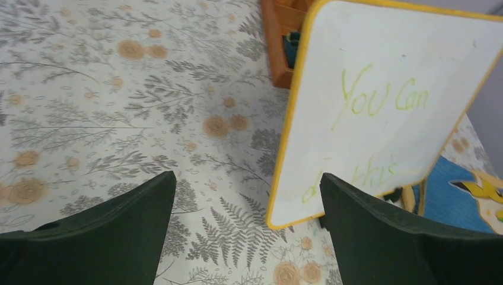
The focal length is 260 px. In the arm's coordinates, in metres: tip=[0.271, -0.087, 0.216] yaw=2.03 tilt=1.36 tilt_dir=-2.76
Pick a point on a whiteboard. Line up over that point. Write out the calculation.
Whiteboard: at (397, 59)
Where the gripper would land: (194, 230)
Error right in the picture: about 0.167 m
Error up in the picture: about 0.155 m
Picture right, in the arm's axes = (cos(yaw), sin(yaw)) = (cos(2.03), sin(2.03)) = (-0.443, 0.896)
Picture up, in the arm's axes = (-sin(yaw), cos(yaw)) = (-0.896, -0.443)
Move = error right * picture right + error up * picture up = 0.167 * (-0.443, 0.896) + 0.155 * (-0.896, -0.443) = (-0.213, 0.081) m
New position = tip + move = (0.271, -0.087) + (-0.213, 0.081) = (0.058, -0.006) m
Length of the move = sqrt((-0.213)^2 + 0.081^2) = 0.228 m
Already lined up (within 0.02 m)? 0.228 >= 0.02, so no
